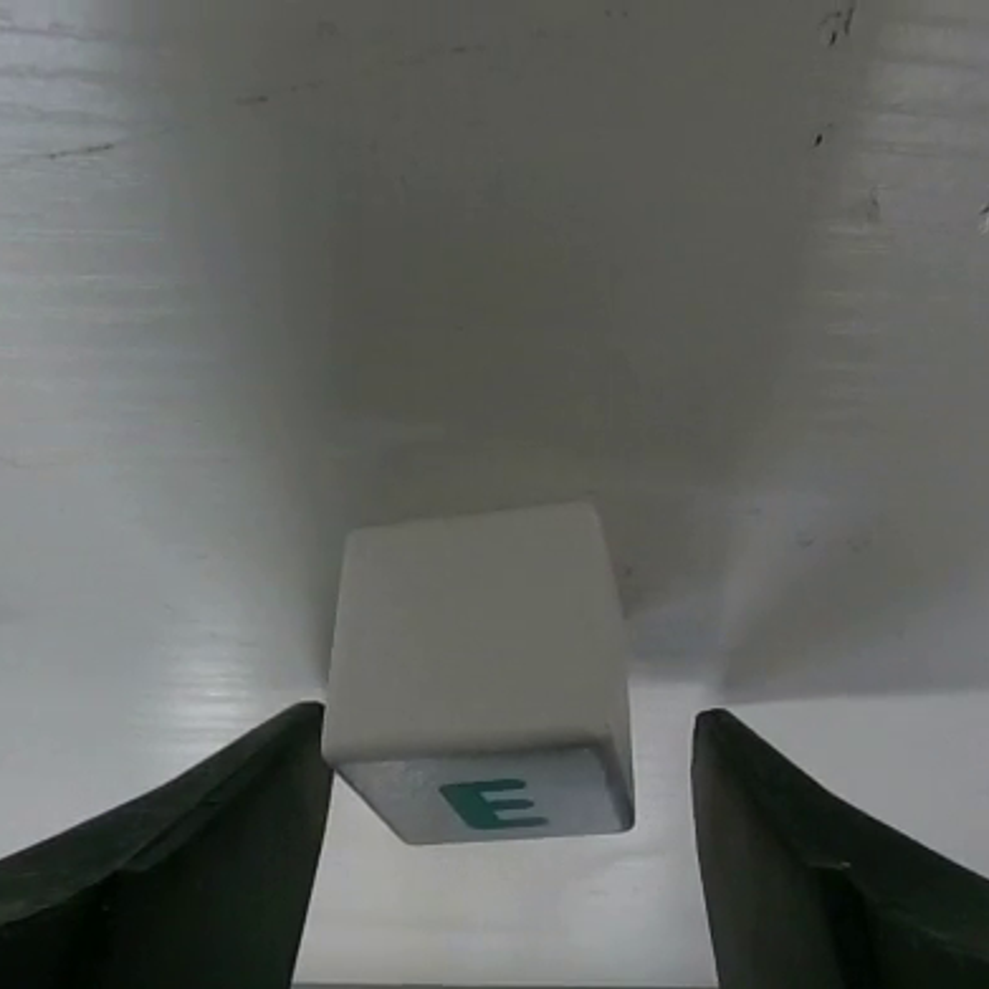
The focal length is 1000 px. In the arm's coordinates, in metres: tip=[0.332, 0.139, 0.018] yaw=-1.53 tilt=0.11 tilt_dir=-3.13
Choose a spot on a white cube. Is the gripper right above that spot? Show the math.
White cube: at (474, 671)
Where the gripper would land: (508, 696)
Error right in the image ≈ -0.002 m
Error up in the image ≈ 0.043 m
Image right, in the arm's axes = (cos(yaw), sin(yaw)) = (cos(-1.53), sin(-1.53)) = (0.041, -0.999)
Image up, in the arm's axes = (-sin(yaw), cos(yaw)) = (0.999, 0.041)
Move = error right · image right + error up · image up = -0.002 · (0.041, -0.999) + 0.043 · (0.999, 0.041) = (0.043, 0.004) m
Goal = tip + move = (0.332, 0.139) + (0.043, 0.004) = (0.375, 0.143) m
Length of the move = √(0.043² + 0.004²) = 0.043 m
Lined up (within 0.02 m)? 0.043 ≥ 0.02, so no
